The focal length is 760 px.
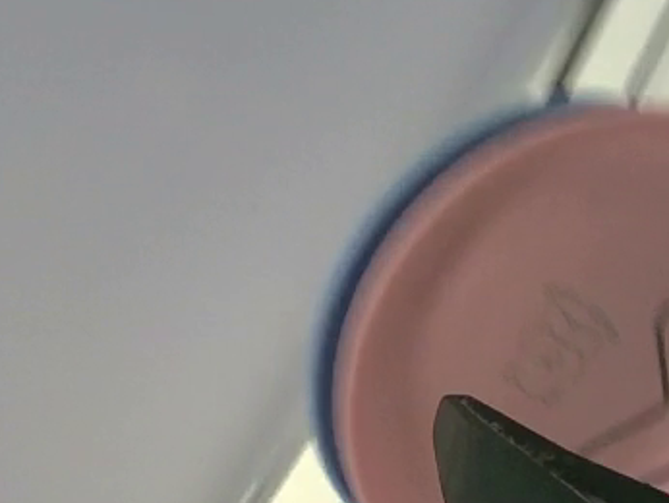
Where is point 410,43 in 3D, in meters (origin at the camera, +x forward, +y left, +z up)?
(0.515, -0.048, 0.134)

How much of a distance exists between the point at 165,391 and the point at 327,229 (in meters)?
0.172

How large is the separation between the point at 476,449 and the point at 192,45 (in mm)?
377

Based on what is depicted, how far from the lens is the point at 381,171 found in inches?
21.57

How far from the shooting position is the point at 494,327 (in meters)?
0.285

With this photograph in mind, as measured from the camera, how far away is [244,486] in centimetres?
62.6

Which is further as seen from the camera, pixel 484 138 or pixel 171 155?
pixel 171 155

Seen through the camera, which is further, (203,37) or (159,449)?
(159,449)

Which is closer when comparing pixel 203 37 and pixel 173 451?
pixel 203 37

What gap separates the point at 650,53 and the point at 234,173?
0.252 metres

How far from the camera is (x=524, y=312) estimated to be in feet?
0.944

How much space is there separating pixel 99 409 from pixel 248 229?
17.4 cm

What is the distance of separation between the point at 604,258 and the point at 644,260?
17mm

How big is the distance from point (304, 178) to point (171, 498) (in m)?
0.290

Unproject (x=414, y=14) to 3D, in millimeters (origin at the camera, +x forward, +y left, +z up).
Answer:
(506, -49, 150)

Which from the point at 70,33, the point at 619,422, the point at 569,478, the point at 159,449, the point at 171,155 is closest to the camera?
the point at 569,478

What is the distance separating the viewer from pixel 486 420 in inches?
4.96

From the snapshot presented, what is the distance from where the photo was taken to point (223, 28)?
0.457m

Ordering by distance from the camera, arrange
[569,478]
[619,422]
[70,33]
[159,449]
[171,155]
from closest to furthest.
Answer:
[569,478] < [619,422] < [70,33] < [171,155] < [159,449]

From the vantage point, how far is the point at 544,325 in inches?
11.51

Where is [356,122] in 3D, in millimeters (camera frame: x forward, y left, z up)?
(523, -13, 85)

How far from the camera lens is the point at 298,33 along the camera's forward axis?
0.479m

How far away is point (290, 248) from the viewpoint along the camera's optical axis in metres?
0.545
